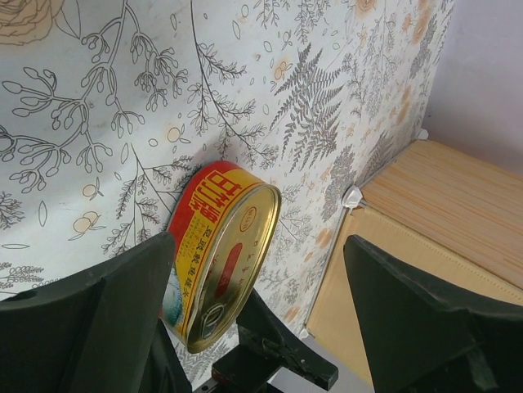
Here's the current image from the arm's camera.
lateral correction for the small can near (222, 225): left
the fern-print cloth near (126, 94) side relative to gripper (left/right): left
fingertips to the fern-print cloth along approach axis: 53 mm
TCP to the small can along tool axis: 28 mm
